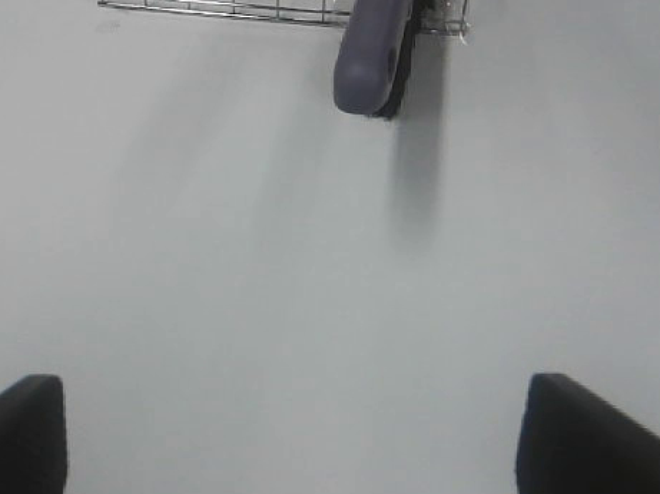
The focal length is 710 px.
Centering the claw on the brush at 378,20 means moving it 4.3 cm to the right and 4.9 cm up.
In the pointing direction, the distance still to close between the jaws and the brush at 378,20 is 23.2 cm.
